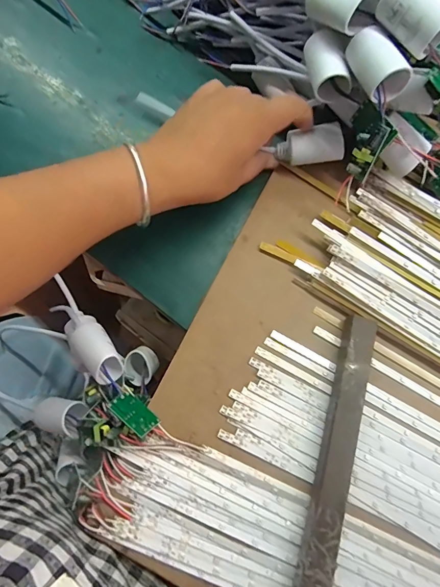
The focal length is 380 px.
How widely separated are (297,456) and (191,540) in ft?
0.31

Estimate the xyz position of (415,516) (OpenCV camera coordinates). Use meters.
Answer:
(0.140, 0.160, 0.272)

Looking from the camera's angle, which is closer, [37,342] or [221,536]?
[221,536]

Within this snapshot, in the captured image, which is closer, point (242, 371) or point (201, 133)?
point (201, 133)

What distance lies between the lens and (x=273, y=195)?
1.072 feet

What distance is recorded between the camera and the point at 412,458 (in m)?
0.28

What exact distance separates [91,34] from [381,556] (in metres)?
0.50

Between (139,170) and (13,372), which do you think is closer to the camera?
(139,170)

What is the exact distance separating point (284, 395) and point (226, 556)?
117 mm

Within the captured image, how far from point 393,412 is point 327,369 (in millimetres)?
58

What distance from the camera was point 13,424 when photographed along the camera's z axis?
39.7 centimetres

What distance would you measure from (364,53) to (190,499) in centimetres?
33.0

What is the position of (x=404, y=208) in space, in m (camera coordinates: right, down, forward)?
(0.160, -0.074, 0.328)

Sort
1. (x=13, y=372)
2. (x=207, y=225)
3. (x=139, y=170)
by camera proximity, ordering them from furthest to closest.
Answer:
(x=13, y=372) → (x=207, y=225) → (x=139, y=170)

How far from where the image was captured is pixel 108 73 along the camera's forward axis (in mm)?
351

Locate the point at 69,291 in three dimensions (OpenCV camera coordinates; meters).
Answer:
(-0.142, -0.002, 0.357)

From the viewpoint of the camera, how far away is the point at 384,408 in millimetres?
287

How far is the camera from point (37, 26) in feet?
1.19

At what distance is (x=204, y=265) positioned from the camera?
313 mm

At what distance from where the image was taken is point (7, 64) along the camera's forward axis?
35.1 centimetres

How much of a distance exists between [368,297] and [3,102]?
36.1 cm

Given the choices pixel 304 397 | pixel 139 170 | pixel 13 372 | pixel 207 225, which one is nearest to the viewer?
pixel 139 170

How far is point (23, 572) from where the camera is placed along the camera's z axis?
0.581 feet
